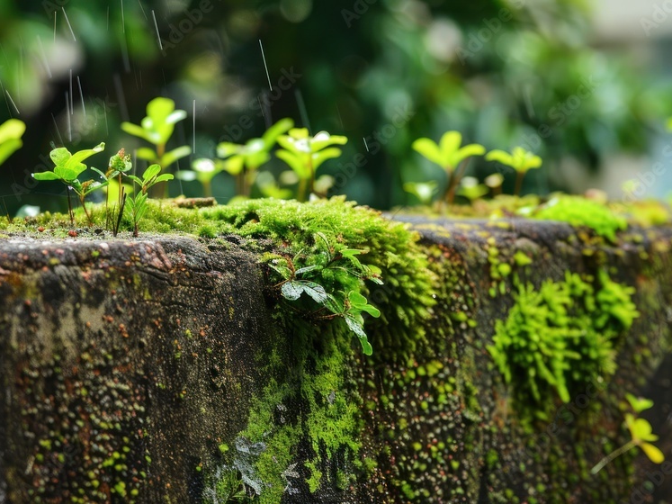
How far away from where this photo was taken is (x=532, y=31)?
4.94m

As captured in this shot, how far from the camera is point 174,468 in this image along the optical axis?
1.29 meters

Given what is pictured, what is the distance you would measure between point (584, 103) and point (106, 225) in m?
4.11

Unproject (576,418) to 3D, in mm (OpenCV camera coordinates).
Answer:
(839, 581, 2317)

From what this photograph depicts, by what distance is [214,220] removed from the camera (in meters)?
1.71

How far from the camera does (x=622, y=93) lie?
498cm

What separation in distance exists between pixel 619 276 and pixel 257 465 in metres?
1.67

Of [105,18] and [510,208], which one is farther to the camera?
[105,18]

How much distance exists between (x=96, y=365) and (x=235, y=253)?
0.43 m

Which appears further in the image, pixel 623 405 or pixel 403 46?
pixel 403 46

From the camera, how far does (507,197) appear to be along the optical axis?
11.0 ft

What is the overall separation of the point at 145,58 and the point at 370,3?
1462mm

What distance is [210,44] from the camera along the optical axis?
444 centimetres

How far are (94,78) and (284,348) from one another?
10.6 ft

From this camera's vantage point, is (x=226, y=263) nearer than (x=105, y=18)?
Yes

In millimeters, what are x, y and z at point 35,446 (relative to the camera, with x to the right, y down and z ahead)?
(-516, 335, 1086)

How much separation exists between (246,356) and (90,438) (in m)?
0.40

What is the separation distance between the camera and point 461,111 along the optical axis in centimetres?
434

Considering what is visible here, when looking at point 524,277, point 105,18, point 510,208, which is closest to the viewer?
point 524,277

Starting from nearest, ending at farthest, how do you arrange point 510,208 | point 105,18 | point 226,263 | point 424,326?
1. point 226,263
2. point 424,326
3. point 510,208
4. point 105,18

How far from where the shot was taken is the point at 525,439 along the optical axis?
7.02ft

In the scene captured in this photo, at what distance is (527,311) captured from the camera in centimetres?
215

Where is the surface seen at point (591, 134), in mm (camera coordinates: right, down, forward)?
(1856, -855, 4829)
